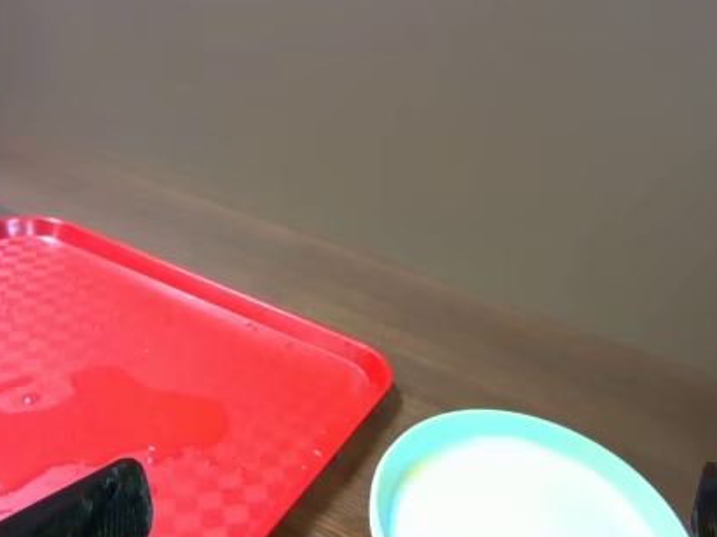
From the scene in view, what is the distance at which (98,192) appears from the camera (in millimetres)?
714

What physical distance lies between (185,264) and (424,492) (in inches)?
13.62

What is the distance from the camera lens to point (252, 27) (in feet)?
2.18

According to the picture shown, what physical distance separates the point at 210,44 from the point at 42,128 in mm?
326

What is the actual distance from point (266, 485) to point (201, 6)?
1.872 feet

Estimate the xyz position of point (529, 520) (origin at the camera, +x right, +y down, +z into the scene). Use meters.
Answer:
(0.104, 0.153, 0.330)

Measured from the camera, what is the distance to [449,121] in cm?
59.4

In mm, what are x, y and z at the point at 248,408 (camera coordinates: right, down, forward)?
(-74, 96, 395)

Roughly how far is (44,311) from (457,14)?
0.45 m

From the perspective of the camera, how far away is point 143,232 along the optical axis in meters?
0.63

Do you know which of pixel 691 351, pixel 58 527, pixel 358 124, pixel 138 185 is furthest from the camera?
pixel 138 185

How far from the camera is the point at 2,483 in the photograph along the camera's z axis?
312 millimetres

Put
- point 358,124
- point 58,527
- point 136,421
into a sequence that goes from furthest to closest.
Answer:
1. point 358,124
2. point 136,421
3. point 58,527

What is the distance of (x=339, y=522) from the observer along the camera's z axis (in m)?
0.32

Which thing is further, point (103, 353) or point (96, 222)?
point (96, 222)

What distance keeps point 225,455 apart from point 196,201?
1.524ft

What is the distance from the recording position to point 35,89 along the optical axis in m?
0.84

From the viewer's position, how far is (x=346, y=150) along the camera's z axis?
65.8cm

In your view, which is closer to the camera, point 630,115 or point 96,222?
point 630,115

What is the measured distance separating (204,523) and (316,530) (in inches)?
2.31

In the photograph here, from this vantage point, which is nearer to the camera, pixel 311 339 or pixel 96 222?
pixel 311 339

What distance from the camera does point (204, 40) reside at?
0.70 meters

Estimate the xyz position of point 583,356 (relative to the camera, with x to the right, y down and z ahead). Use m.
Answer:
(0.226, 0.088, 0.545)
